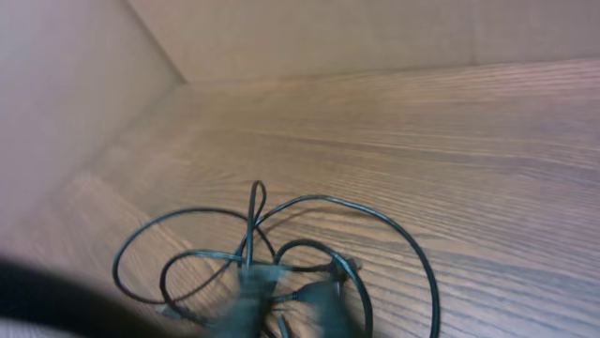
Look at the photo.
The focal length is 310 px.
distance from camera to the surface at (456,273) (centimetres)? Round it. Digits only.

23

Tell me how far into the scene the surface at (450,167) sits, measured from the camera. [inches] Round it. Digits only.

12

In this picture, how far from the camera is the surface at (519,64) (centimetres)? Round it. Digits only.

36

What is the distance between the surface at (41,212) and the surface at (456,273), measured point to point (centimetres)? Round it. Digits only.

92

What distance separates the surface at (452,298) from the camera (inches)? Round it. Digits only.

9

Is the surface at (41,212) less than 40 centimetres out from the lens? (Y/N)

N

